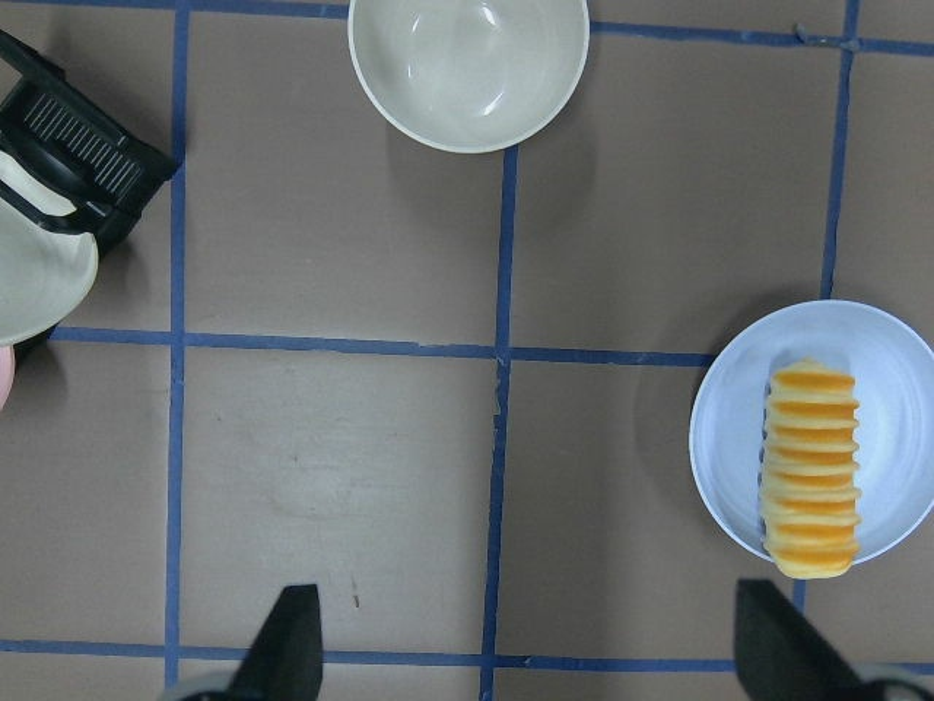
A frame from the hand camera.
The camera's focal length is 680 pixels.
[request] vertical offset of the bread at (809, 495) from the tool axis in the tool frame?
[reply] 3.0 inches down
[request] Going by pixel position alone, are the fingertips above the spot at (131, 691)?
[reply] yes
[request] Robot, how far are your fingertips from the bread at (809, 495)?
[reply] 15.0 inches
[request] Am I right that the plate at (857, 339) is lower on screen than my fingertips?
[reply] no
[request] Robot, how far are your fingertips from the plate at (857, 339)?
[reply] 17.7 inches
